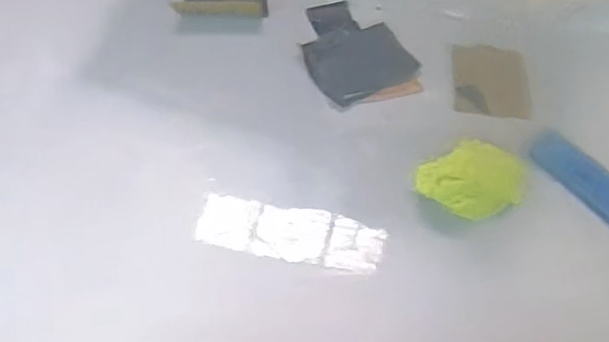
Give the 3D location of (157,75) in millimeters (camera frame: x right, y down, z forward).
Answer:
(-221, -144, 879)

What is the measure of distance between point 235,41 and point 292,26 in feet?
0.299

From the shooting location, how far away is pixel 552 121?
858mm

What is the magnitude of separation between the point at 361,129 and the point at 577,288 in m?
0.341

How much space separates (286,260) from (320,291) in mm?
61

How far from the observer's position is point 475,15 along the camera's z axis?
3.148ft

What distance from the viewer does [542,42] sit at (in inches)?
36.13

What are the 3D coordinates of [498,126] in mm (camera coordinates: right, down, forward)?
(271, -63, 831)

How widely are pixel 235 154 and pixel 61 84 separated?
0.285 m

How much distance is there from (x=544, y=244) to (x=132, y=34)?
2.187ft

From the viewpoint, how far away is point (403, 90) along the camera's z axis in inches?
32.77

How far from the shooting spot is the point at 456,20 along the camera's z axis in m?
0.962

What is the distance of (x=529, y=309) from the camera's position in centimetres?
75.5

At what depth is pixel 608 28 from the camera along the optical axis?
907mm

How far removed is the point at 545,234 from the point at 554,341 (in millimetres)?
132

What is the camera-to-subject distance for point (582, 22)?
91.6 centimetres

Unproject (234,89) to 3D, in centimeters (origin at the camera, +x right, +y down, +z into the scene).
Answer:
(-10.4, -12.1, 86.6)

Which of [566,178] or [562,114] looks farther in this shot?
[562,114]

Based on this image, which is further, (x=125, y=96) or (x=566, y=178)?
(x=125, y=96)

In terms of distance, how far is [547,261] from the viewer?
0.761 m
